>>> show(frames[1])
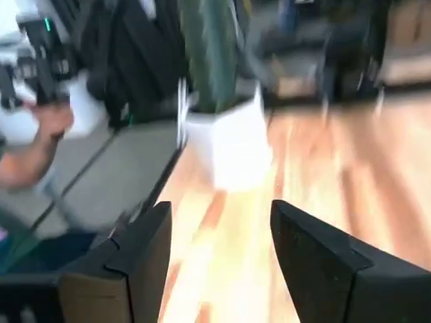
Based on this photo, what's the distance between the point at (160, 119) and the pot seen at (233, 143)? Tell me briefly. 399 mm
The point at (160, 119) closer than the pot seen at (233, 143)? no
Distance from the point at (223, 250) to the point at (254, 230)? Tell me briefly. Somewhere around 56 mm.
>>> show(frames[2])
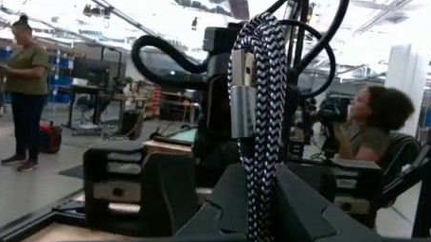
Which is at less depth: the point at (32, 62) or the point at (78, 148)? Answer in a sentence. The point at (32, 62) is nearer the lens.
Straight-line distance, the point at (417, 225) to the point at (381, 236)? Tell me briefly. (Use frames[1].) Roughly 49 mm.
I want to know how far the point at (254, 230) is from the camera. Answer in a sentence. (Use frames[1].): I'd say 438 mm.
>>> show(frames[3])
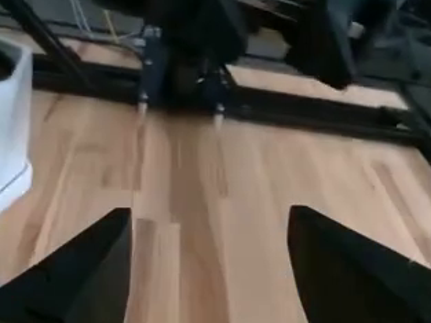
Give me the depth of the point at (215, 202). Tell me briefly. 494 mm, roughly.
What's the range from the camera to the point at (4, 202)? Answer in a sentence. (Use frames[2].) Its depth is about 2659 mm.
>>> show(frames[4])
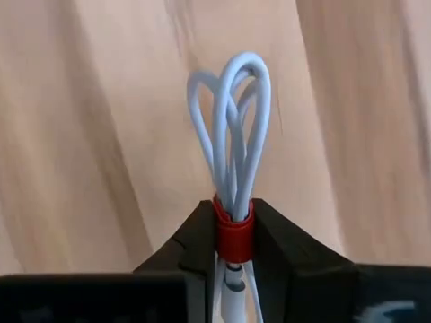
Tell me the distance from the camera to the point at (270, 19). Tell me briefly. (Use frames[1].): Maybe 1193 mm.
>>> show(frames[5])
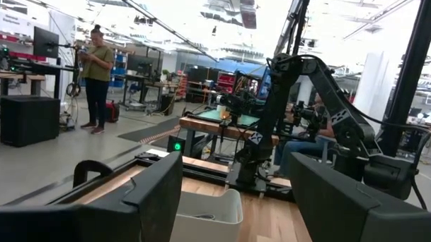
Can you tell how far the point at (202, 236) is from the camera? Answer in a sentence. That's 393 mm.
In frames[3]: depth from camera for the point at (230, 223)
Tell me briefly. Roughly 474 mm from the viewpoint.
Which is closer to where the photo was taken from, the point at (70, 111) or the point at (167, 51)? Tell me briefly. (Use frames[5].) The point at (70, 111), I think.
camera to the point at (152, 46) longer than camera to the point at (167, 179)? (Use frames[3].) yes
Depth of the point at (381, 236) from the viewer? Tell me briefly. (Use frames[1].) Somewhere near 384 mm.
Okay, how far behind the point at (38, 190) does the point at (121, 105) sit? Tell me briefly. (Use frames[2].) About 2293 mm further away.
